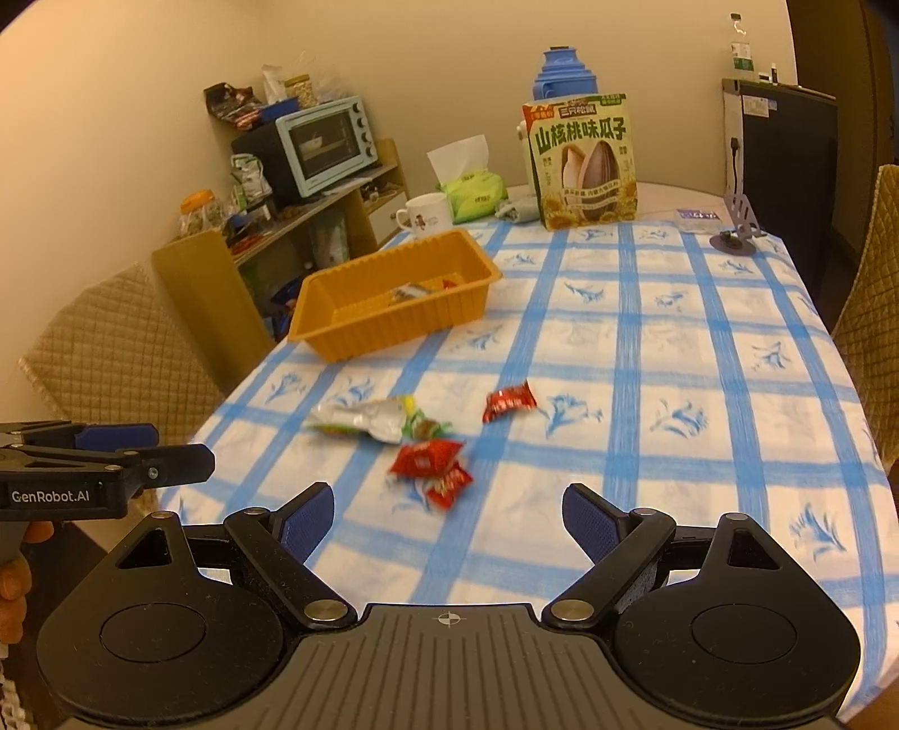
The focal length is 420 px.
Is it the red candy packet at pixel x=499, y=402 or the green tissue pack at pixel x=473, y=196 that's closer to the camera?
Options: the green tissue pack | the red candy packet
the red candy packet
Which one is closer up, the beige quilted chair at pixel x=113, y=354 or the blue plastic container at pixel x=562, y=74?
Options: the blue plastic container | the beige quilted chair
the blue plastic container
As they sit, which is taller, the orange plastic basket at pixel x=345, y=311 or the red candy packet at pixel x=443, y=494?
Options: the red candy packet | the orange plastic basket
the orange plastic basket
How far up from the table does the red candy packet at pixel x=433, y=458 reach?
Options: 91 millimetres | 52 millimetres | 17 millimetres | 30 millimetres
30 millimetres
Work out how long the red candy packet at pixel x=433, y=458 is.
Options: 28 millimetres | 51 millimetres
51 millimetres
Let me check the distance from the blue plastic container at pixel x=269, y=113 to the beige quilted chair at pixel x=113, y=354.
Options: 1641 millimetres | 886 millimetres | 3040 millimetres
886 millimetres
